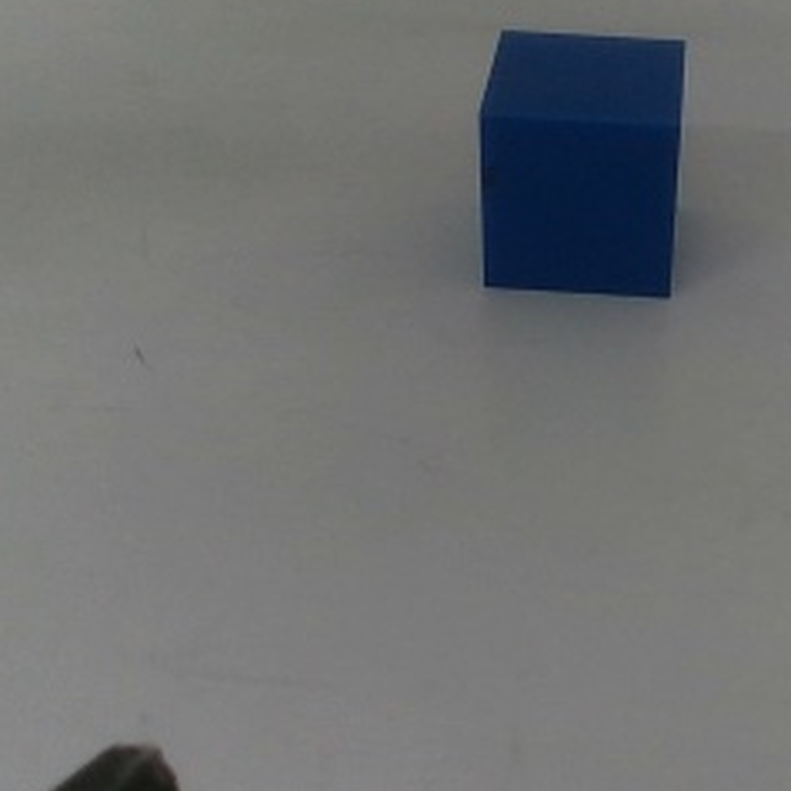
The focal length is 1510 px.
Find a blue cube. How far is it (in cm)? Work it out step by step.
Position in the image: (585, 95)
Endpoints: (571, 291), (586, 38)
Apparent size = √((586 − 571)² + (291 − 38)²) = 253 px
Actual size ≈ 7.1 cm
Distance = focal length × actual size / apparent size = 1510 × 7.1 / 253 = 42.4 cm
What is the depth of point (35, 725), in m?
0.29
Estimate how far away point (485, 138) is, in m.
0.38
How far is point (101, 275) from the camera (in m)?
0.42
